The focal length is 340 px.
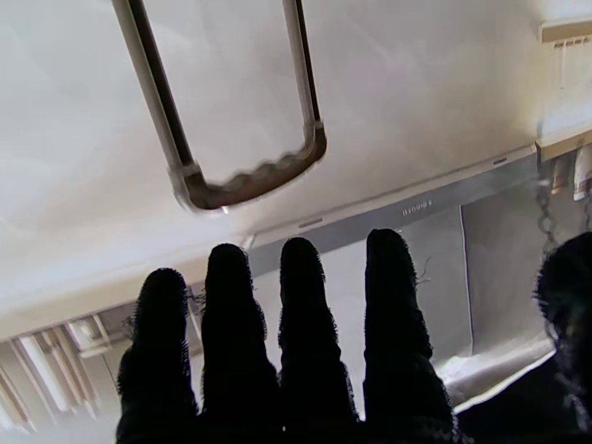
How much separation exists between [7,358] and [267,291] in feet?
1.033

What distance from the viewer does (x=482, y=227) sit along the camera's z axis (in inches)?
23.24

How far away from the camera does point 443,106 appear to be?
50.3cm

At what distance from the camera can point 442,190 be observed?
21.19 inches

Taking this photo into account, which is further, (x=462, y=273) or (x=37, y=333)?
(x=462, y=273)

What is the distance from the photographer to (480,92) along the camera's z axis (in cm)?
51.9

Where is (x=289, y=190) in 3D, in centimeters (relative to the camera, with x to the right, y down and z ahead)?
(-0.9, -4.2, 44.4)

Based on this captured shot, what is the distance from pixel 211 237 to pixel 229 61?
8.18 inches

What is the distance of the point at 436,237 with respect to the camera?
0.556 meters

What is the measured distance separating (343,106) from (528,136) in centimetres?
35.5

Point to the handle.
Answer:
(257, 179)

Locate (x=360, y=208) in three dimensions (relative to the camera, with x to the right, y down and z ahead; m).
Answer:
(0.092, -0.019, 0.489)

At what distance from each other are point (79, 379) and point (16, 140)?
29.0cm

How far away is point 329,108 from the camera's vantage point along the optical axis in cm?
44.1

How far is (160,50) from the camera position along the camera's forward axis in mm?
353

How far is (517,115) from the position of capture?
1.831 ft

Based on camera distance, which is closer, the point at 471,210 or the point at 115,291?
the point at 115,291
